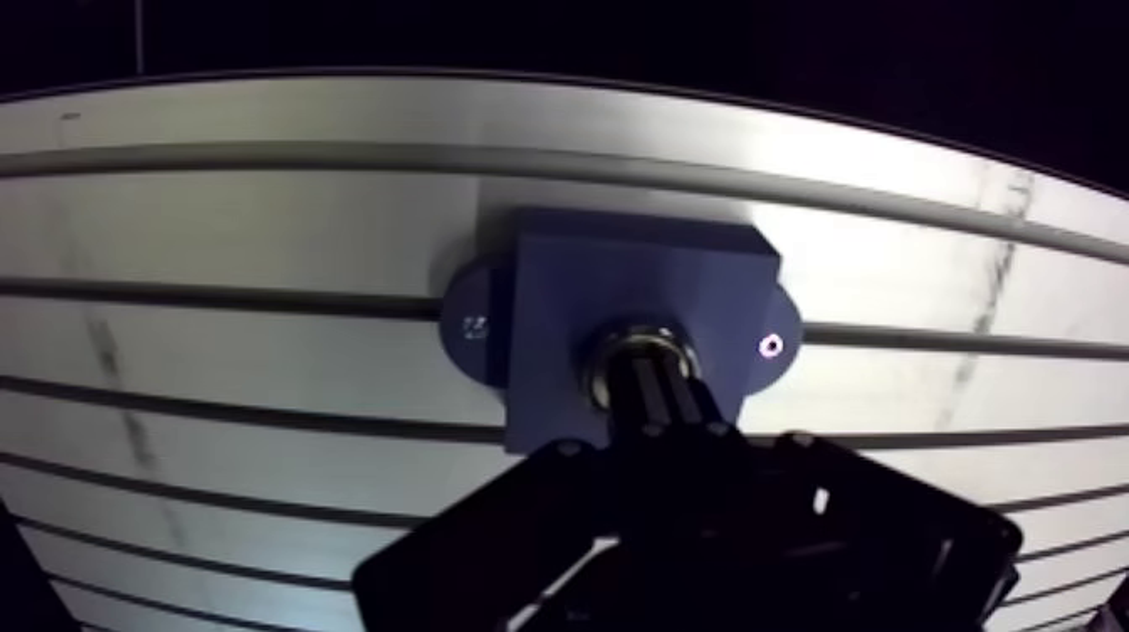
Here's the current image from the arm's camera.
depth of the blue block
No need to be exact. approximately 17 cm
